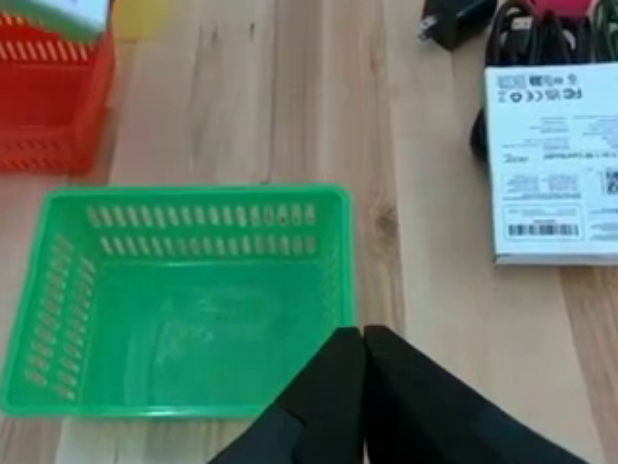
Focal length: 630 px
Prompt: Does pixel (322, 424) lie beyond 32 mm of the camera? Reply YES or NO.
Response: YES

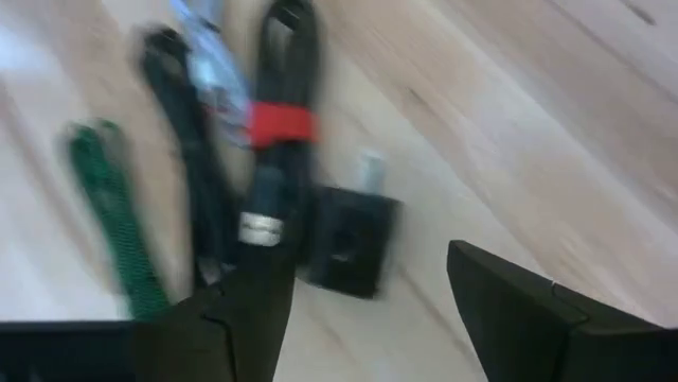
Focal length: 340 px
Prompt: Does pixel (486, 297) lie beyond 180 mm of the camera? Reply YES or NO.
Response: NO

